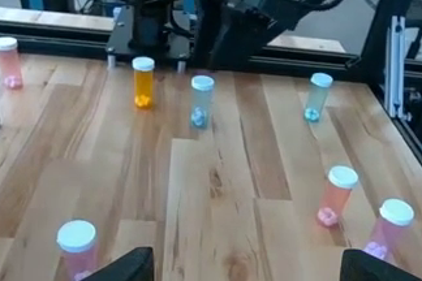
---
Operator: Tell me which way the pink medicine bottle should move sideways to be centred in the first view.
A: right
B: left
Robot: B
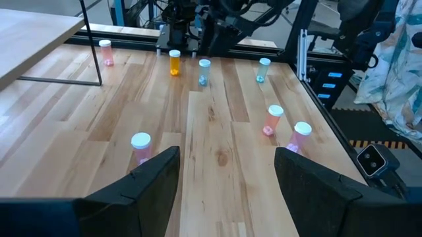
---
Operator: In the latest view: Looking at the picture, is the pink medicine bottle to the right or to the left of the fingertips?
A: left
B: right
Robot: B
